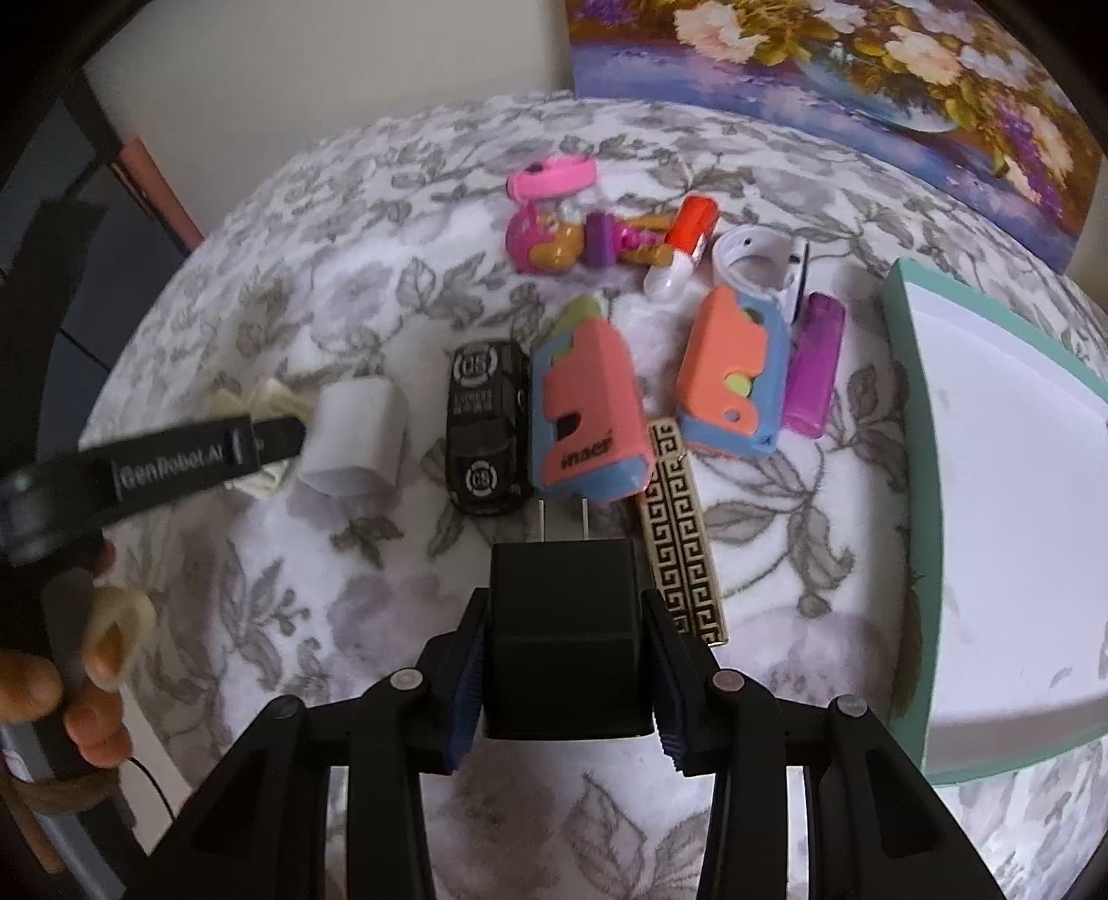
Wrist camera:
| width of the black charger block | 4 cm |
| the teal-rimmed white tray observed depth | 12 cm |
